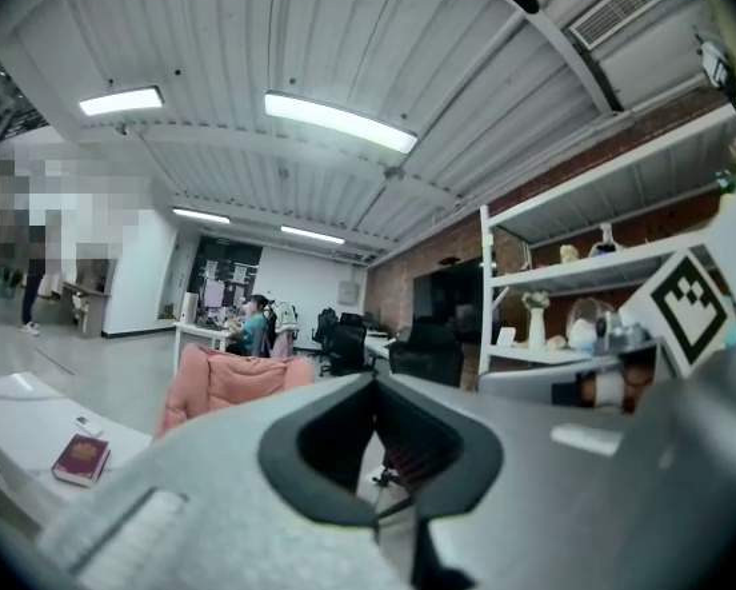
Taking depth into account, the spot at pixel (412, 192) and the spot at pixel (479, 208) are 0.85 meters apart.
The spot at pixel (479, 208) appears at a camera distance of 2.12 meters.
Along the camera's viewing axis, the spot at pixel (408, 106) is 1.30 meters out.
From the lens, the spot at pixel (226, 158) is about 2.04 meters away.
